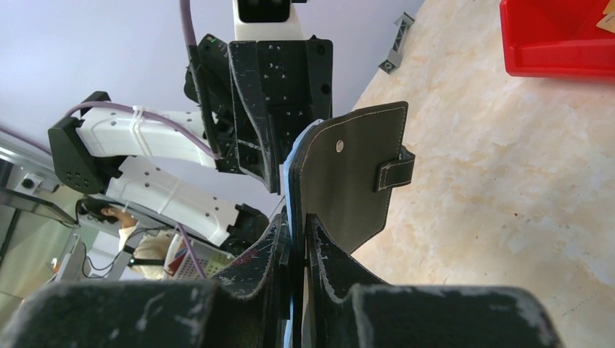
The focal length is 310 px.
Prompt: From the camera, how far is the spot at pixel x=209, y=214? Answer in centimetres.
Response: The camera is 51.2 centimetres from the spot at pixel x=209, y=214.

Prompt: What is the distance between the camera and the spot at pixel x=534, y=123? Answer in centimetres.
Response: Close to 28.3 centimetres.

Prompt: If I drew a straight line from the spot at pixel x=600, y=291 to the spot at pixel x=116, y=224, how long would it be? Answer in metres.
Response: Straight line: 0.966 metres.

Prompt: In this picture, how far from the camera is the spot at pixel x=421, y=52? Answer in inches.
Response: Maybe 21.9 inches.

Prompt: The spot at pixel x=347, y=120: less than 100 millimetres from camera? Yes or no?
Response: No

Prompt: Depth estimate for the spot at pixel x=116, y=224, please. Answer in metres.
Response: It's about 0.850 metres away.

